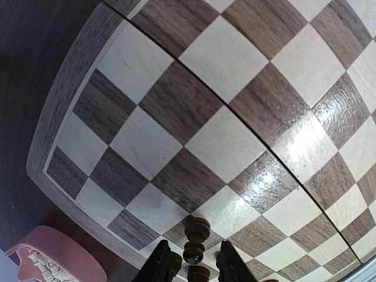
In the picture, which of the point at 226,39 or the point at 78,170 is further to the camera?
the point at 78,170

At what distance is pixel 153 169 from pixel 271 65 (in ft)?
0.26

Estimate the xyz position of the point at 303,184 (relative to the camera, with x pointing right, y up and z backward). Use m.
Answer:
(0.061, -0.021, -0.098)

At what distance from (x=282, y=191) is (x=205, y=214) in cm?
4.6

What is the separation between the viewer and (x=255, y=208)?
4.19 inches

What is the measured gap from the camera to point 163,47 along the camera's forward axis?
0.269 ft

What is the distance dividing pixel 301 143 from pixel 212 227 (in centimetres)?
7.1

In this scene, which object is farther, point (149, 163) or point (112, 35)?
point (149, 163)

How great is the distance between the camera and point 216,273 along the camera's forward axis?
13.4 centimetres

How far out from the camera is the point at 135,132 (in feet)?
0.32

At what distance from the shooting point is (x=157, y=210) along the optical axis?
11.5cm

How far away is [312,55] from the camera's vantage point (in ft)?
0.25

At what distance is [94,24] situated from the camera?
0.08 metres

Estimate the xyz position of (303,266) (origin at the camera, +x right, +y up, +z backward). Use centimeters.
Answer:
(8.9, -9.7, -12.3)

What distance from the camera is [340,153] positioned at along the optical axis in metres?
0.09

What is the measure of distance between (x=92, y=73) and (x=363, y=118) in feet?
0.49

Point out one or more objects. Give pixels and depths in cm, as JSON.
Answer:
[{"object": "board", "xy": [223, 141], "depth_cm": 9.5}]
